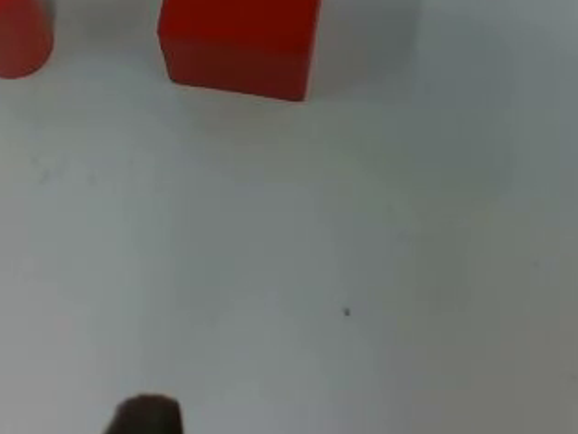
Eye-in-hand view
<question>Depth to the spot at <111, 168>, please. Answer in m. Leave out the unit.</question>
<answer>0.383</answer>
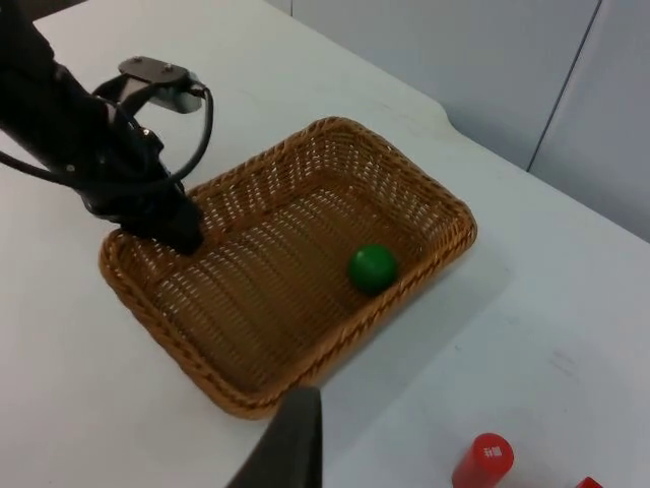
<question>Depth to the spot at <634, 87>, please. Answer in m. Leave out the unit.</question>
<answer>0.618</answer>
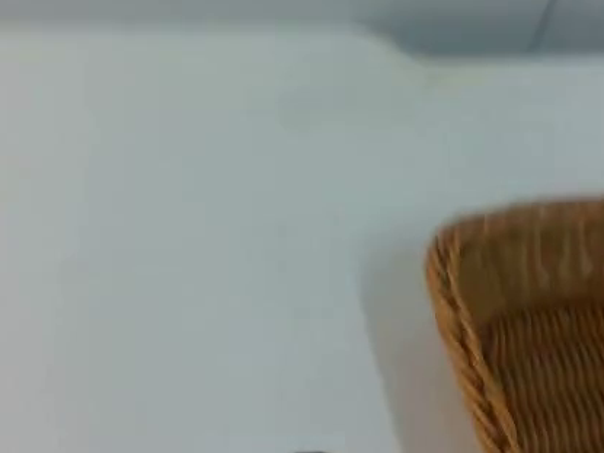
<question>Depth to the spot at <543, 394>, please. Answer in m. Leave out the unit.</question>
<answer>0.459</answer>
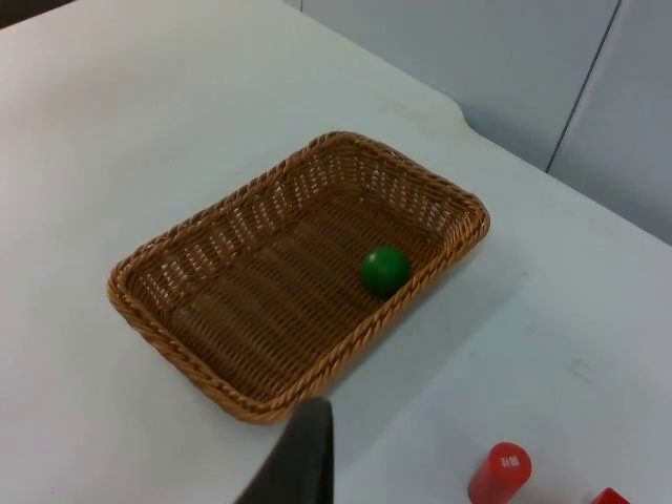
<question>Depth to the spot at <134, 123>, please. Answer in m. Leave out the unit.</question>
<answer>0.718</answer>
